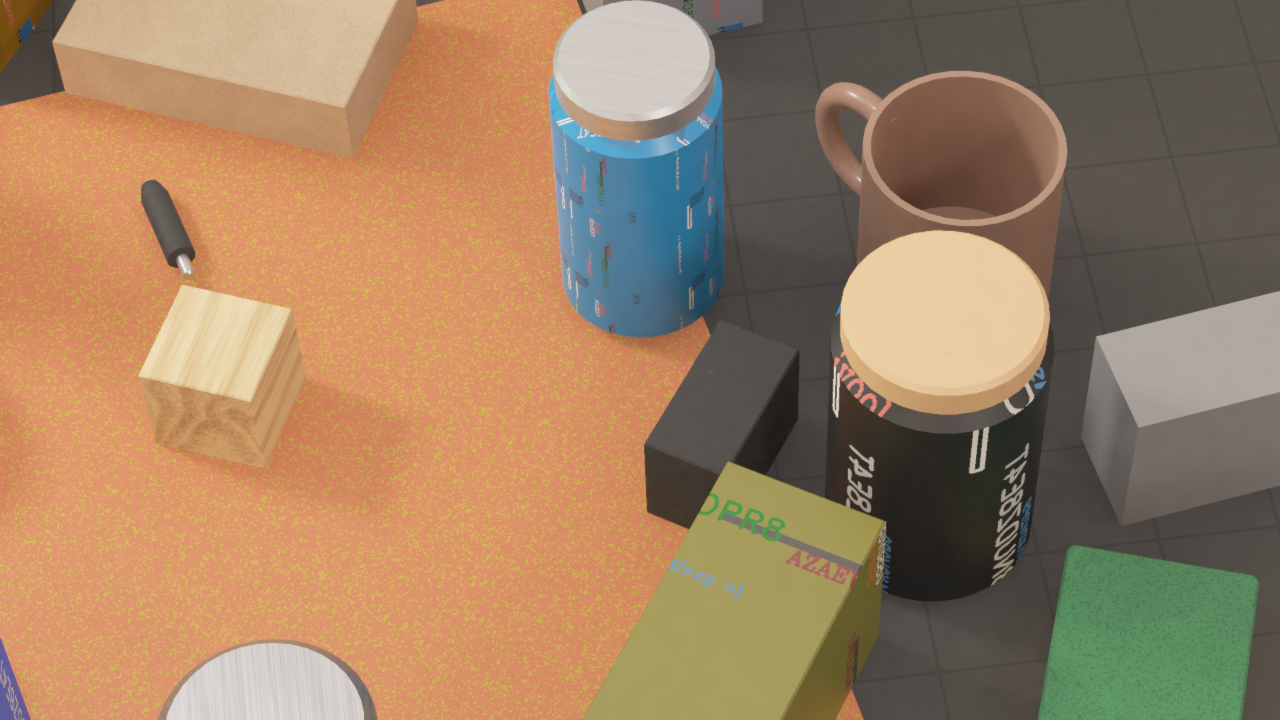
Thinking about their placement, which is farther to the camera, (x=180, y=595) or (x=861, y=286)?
(x=180, y=595)

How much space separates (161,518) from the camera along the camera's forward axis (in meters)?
1.202

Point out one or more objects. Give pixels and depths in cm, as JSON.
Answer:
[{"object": "mug", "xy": [952, 162], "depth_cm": 125.7}]

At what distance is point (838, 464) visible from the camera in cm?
113.3

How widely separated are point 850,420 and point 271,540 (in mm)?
241

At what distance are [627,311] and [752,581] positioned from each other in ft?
0.583

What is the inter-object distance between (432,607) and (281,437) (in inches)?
4.00

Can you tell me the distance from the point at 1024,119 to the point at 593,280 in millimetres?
181

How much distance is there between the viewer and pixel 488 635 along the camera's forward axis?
3.825 ft

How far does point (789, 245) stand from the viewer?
4.184ft

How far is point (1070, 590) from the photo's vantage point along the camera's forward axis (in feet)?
3.734

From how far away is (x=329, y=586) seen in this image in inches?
46.49

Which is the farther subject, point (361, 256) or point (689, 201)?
point (361, 256)

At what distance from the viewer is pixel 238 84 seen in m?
1.290

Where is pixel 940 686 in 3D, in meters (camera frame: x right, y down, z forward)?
(0.111, 0.121, 1.149)

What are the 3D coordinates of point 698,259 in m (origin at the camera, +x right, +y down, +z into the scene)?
(0.023, -0.039, 1.214)

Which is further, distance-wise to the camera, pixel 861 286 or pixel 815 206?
pixel 815 206

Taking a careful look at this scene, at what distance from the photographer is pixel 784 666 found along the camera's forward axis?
106.4cm
